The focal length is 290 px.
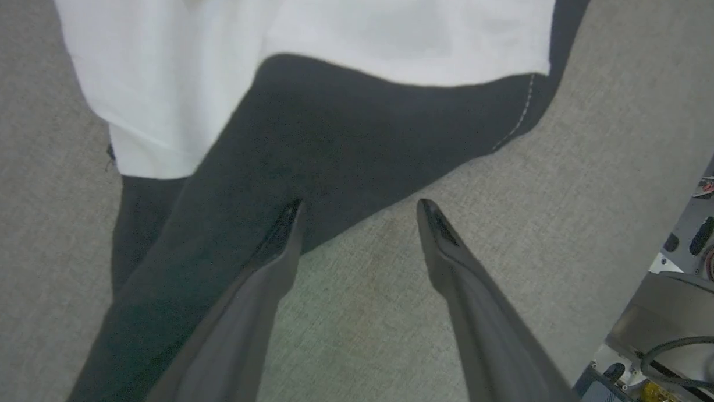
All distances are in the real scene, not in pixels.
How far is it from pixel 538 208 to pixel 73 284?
0.20 m

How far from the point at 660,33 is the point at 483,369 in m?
0.18

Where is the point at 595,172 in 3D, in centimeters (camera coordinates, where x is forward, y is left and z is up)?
(13.2, -11.2, 1.3)

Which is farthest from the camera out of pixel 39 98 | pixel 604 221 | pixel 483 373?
pixel 604 221

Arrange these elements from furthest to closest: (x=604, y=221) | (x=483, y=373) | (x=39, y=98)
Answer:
1. (x=604, y=221)
2. (x=39, y=98)
3. (x=483, y=373)

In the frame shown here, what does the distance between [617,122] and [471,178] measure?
7.8cm

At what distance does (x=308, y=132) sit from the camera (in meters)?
0.11

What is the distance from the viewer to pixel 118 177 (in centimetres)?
10.9

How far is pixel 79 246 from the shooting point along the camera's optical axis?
112 mm

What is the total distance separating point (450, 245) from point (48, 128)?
0.16 meters

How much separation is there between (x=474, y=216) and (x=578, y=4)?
104 millimetres

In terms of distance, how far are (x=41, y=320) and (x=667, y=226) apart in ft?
0.97

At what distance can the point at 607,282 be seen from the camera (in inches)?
5.53

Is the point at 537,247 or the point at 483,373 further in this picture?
the point at 537,247

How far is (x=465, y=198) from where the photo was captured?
126mm

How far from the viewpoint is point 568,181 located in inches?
5.16

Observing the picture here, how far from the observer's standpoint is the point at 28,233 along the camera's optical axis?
0.11 m

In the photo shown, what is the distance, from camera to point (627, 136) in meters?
0.13

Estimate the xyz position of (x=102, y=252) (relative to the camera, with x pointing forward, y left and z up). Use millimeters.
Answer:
(112, 105, -21)

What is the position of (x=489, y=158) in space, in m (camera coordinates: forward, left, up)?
(0.125, -0.057, 0.019)

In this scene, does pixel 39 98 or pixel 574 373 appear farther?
pixel 574 373

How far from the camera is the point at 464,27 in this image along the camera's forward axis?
0.11m
